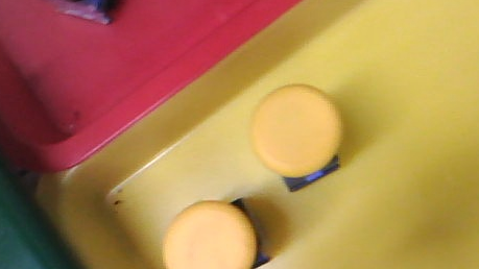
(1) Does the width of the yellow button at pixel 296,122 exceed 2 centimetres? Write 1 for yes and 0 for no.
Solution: 1
